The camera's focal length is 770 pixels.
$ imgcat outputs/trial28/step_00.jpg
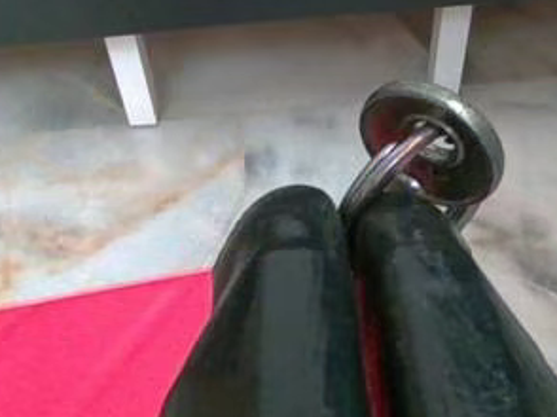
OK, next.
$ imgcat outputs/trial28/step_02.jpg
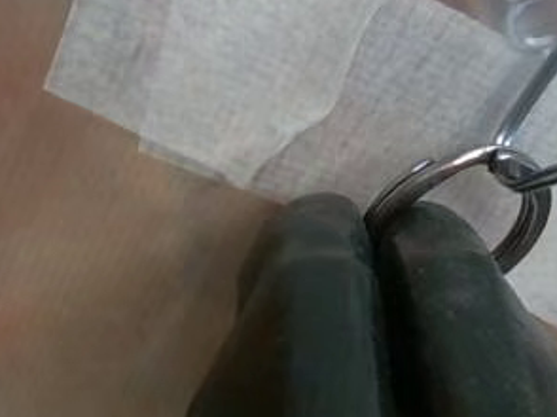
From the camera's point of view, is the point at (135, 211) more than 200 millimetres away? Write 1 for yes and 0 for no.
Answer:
0
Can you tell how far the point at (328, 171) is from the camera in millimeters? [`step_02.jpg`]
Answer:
Roughly 101 millimetres.
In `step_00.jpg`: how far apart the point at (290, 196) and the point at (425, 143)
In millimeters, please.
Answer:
Roughly 20 millimetres in a straight line.
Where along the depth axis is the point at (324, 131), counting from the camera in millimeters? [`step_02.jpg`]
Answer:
Around 98 millimetres.
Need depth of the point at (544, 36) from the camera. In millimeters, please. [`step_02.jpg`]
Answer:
Estimated at 94 millimetres.
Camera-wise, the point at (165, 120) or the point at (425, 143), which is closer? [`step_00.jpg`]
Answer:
That would be the point at (425, 143).
